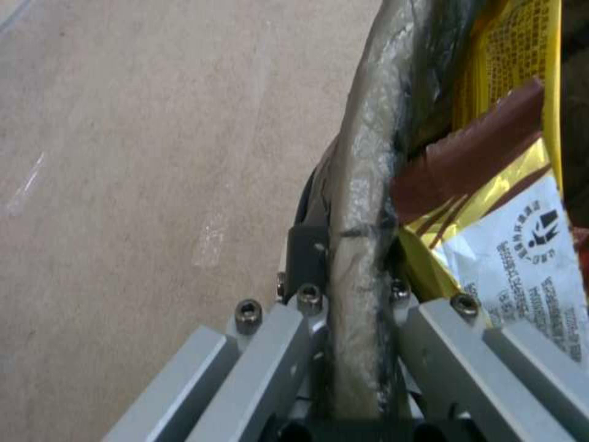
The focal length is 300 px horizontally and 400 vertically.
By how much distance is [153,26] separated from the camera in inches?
30.20

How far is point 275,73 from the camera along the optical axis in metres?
0.644

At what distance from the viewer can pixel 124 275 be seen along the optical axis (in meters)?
0.493

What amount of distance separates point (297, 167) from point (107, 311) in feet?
1.168

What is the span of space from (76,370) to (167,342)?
141mm

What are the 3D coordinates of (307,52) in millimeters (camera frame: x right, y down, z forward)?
(32, -282, 659)

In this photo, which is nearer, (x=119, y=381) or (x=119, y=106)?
(x=119, y=381)

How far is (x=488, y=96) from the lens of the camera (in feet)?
0.453

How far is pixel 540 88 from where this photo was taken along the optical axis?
0.357ft

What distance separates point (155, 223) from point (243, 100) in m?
0.255

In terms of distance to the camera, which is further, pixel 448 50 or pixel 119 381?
pixel 119 381

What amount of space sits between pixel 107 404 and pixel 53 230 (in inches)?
11.30

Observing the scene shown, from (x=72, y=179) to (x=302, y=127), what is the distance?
45.8 centimetres

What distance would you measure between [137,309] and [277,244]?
229mm

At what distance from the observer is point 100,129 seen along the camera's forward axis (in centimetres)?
63.6

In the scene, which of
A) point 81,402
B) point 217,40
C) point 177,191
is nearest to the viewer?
point 81,402

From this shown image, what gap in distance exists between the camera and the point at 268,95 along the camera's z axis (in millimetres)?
618

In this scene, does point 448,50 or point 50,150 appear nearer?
point 448,50

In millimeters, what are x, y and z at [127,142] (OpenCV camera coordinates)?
(-337, -125, 612)

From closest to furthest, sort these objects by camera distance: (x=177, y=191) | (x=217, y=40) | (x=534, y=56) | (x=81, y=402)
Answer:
1. (x=534, y=56)
2. (x=81, y=402)
3. (x=177, y=191)
4. (x=217, y=40)

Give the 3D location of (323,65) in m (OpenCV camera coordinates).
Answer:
(0.066, -0.250, 0.635)

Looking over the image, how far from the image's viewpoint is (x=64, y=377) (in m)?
0.441

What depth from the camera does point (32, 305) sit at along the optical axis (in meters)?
0.494
